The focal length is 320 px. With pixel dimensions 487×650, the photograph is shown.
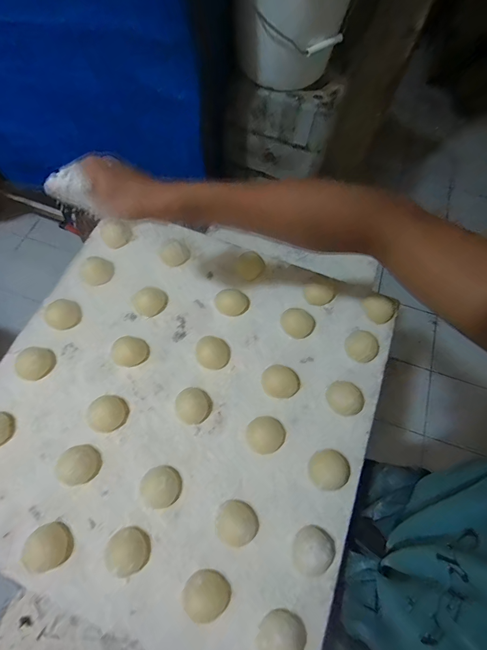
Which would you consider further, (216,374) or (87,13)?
(87,13)

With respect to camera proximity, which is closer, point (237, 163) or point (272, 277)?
point (272, 277)

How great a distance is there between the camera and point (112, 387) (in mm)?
494

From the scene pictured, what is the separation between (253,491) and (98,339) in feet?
1.115

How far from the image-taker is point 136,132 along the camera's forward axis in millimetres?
814

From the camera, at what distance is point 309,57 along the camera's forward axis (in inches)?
24.94

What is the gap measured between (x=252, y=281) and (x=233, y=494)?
0.338m

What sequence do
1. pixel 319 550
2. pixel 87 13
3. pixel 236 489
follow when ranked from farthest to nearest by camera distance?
pixel 87 13 > pixel 236 489 > pixel 319 550

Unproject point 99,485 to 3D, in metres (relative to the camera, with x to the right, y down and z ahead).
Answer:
(-0.200, 0.223, 0.437)

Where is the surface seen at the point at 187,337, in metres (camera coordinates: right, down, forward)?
(-0.093, 0.021, 0.525)

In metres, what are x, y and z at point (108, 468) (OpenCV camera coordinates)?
(-0.191, 0.203, 0.445)

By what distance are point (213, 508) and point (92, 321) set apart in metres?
0.351

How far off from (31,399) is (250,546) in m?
0.380

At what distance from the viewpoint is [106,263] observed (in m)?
0.560

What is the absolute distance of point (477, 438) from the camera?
1.207 metres

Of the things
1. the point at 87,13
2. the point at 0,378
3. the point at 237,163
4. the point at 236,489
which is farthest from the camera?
the point at 237,163

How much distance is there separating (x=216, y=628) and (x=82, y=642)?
23.2cm

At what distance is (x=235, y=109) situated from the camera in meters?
0.783

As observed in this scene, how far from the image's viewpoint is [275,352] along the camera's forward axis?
1.679ft

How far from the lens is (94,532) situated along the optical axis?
419 mm

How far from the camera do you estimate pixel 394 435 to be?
1380 mm

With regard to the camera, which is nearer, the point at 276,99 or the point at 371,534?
the point at 371,534

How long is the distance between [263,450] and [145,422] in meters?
0.179
